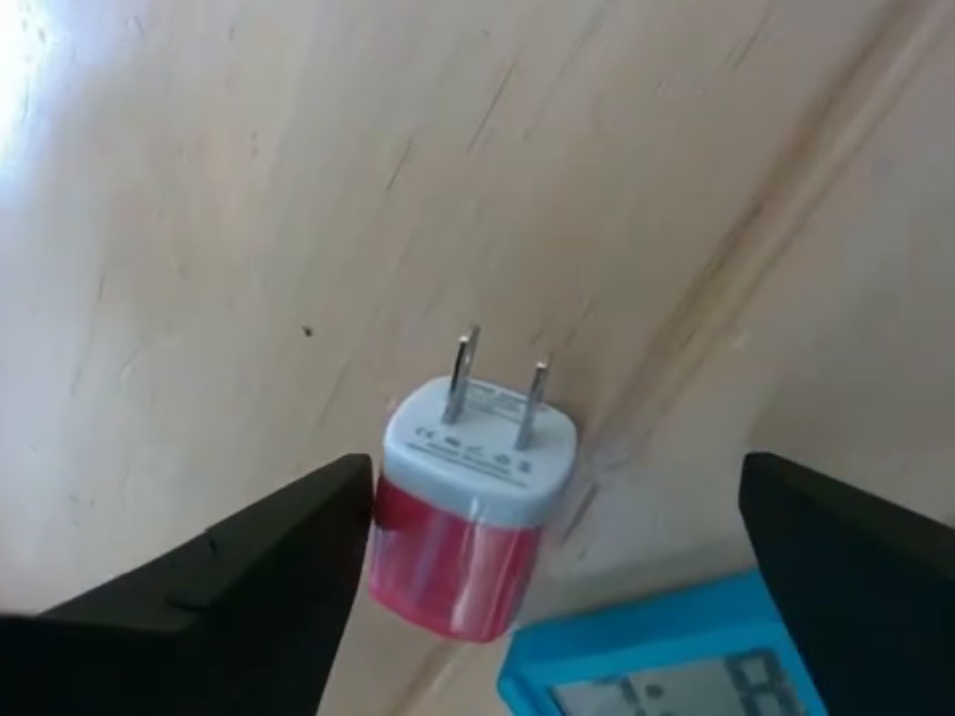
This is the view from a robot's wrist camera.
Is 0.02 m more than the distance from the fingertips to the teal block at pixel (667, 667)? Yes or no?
no
